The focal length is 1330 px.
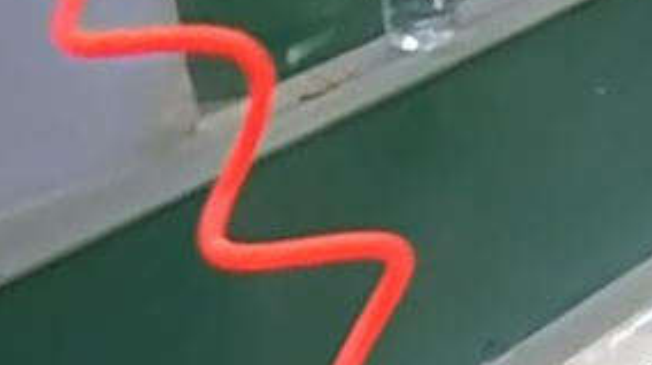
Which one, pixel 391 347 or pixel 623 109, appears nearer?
pixel 623 109

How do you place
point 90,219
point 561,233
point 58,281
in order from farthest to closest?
1. point 561,233
2. point 90,219
3. point 58,281

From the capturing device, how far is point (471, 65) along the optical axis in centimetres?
110.9

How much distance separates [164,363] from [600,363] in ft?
0.98

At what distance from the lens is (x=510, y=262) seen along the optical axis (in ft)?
3.97

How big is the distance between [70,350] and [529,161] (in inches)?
17.58

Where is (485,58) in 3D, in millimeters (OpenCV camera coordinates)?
(133, -103, 1100)

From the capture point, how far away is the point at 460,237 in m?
1.22

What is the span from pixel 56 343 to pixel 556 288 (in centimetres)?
49.6

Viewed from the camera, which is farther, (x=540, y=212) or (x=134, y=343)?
(x=540, y=212)

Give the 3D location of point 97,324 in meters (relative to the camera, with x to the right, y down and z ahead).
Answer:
(-0.152, 0.094, 0.898)

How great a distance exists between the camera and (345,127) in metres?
1.15

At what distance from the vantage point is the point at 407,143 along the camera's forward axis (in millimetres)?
1168

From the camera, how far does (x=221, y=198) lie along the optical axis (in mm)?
506

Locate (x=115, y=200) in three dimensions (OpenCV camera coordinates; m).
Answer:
(-0.165, 0.014, 1.055)

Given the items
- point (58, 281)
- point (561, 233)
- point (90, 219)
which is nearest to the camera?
point (58, 281)

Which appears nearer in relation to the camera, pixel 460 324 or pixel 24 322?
pixel 24 322

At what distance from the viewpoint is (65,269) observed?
886 millimetres

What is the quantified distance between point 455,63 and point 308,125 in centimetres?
13.7

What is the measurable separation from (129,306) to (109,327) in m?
0.02

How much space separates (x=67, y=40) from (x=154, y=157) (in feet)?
1.74

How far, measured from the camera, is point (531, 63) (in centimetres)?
109.5

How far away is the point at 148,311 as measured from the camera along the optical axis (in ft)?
2.90
